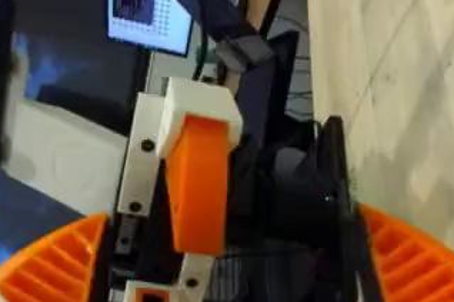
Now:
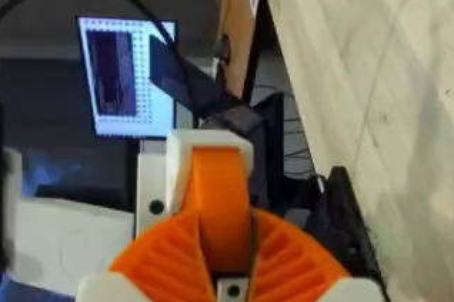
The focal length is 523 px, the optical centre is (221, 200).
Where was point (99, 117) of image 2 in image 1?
[113, 19]
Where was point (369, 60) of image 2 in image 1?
[387, 17]
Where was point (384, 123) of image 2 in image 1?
[387, 84]
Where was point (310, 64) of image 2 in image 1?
[332, 8]
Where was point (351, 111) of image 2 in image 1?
[359, 65]
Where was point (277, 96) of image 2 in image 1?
[294, 33]
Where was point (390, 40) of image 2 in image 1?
[411, 1]
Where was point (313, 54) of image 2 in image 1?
out of view
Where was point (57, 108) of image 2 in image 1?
[73, 1]
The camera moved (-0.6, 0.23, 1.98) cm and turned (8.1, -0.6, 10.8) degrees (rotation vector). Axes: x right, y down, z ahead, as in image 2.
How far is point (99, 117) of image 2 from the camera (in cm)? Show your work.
Same point in image 1: (113, 19)
Lens distortion: small
With the camera's turn undone = (113, 19) rotated by (-8.1, 0.6, -10.8) degrees = (98, 120)
Disparity in y = 120 - 117 = 3 px, too small to triangulate
Depth by eye ≈ 230.2 cm
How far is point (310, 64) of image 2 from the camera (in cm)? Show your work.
Same point in image 1: (332, 8)
Lens distortion: small
With the camera's turn undone = (332, 8) rotated by (-8.1, 0.6, -10.8) degrees = (303, 71)
Disparity in x = 303 - 310 = -7 px, too small to triangulate
Depth by eye ≈ 62.5 cm
